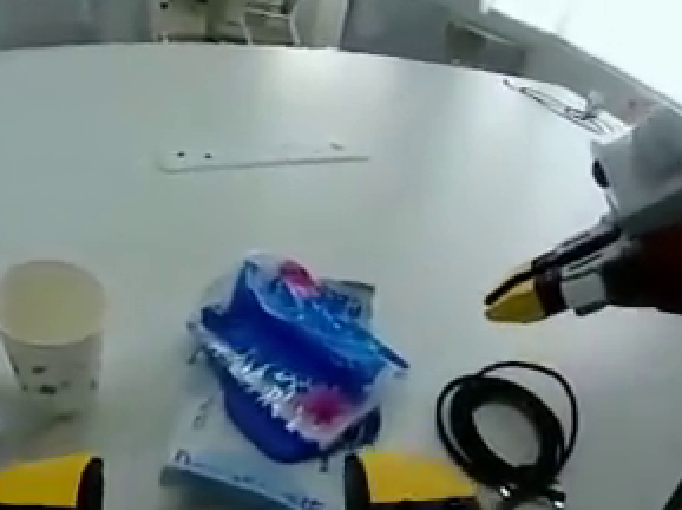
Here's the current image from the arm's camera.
which one closer to camera, pixel (x=12, y=175) or pixel (x=595, y=258)?
pixel (x=595, y=258)
which one closer to camera, pixel (x=102, y=27) or pixel (x=88, y=192)?
pixel (x=88, y=192)
which one closer to camera, pixel (x=187, y=175) or pixel (x=74, y=234)?
pixel (x=74, y=234)
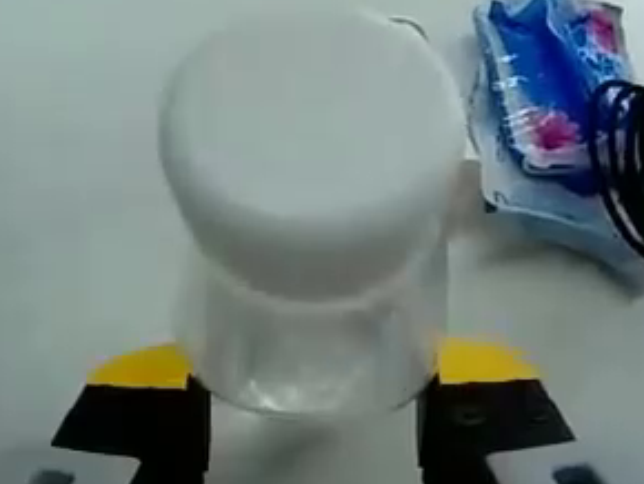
which one closer to camera, pixel (x=616, y=405) or pixel (x=574, y=189)?
pixel (x=616, y=405)
which one closer to camera, pixel (x=336, y=431) or pixel (x=558, y=121)?
pixel (x=336, y=431)
which one closer to camera, pixel (x=145, y=123) or pixel (x=107, y=289)?
pixel (x=107, y=289)
